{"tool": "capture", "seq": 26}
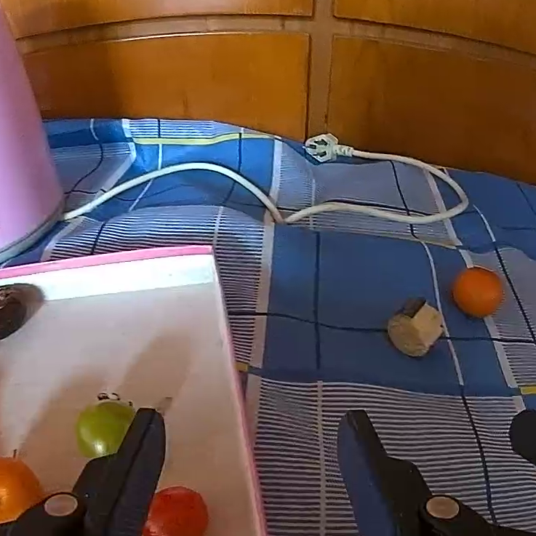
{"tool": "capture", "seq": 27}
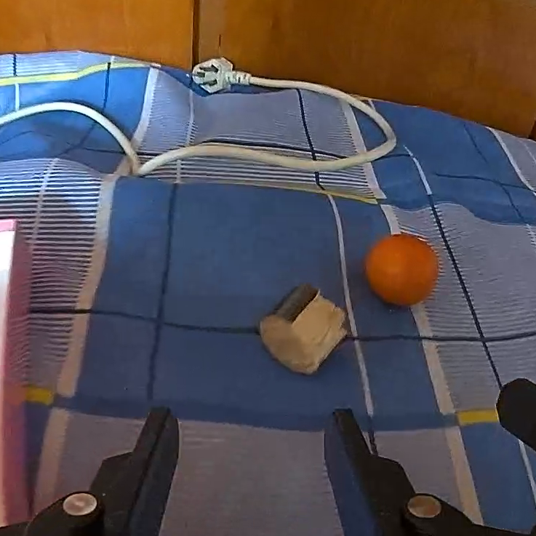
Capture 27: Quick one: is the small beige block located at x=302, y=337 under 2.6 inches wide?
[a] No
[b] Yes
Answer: b
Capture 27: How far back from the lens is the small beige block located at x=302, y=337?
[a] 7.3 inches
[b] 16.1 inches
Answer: a
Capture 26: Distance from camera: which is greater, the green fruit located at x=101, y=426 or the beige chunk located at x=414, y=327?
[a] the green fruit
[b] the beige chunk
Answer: b
